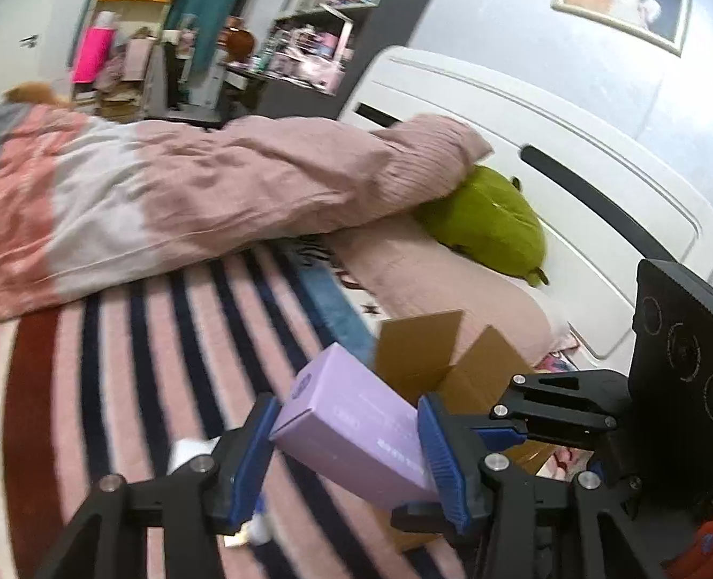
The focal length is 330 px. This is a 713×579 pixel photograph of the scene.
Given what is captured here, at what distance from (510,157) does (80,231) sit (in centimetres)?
100.0

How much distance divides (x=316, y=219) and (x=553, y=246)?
596mm

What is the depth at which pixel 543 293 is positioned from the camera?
2.350 feet

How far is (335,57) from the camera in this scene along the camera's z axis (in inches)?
56.98

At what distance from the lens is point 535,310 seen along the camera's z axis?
0.609m

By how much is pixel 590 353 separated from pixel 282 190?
768mm

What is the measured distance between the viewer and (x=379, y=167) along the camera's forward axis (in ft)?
1.729

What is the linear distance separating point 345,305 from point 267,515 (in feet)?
1.240

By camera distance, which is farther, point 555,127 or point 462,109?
point 462,109

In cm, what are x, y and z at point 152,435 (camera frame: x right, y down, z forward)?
(-21.0, 14.6, 26.5)

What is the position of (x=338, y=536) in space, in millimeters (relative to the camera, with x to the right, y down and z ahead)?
(-17, 243, 258)

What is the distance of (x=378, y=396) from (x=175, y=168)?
483 millimetres

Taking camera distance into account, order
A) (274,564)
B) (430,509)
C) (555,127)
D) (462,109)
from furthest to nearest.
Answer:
(462,109) > (555,127) > (274,564) > (430,509)

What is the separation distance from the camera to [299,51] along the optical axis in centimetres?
131.7

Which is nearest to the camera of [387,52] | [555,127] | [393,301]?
[393,301]

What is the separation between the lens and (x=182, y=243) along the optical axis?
428 millimetres

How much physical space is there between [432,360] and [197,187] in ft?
1.328

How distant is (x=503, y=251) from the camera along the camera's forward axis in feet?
2.249

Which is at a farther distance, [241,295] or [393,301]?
[393,301]

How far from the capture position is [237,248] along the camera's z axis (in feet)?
1.935

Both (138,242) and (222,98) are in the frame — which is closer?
(138,242)

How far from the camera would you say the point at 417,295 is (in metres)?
0.576

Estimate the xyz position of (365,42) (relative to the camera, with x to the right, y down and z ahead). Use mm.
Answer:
(47, -1136, 1188)
